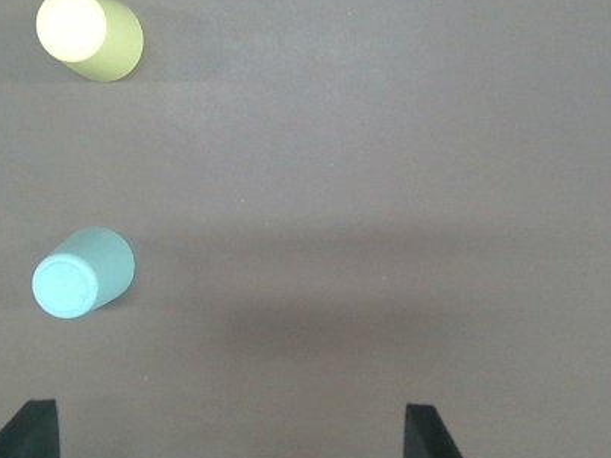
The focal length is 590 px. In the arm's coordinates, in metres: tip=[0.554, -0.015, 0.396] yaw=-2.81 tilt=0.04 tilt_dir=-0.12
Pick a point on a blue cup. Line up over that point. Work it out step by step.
Blue cup: at (88, 270)
Spot straight below the gripper: (277, 225)
Offset right in the picture ≈ -0.156 m
Offset up in the picture ≈ -0.026 m
Picture right, in the arm's axes = (cos(yaw), sin(yaw)) = (cos(-2.81), sin(-2.81)) = (-0.946, -0.326)
Picture up, in the arm's axes = (-sin(yaw), cos(yaw)) = (0.326, -0.946)
Move = offset right * picture right + offset up * picture up = -0.156 * (-0.946, -0.326) + (-0.026) * (0.326, -0.946) = (0.139, 0.075) m
Goal = tip + move = (0.554, -0.015) + (0.139, 0.075) = (0.693, 0.060) m
Distance to move = sqrt(0.139^2 + 0.075^2) = 0.158 m
Already lined up (within 0.02 m)? 0.158 >= 0.02, so no
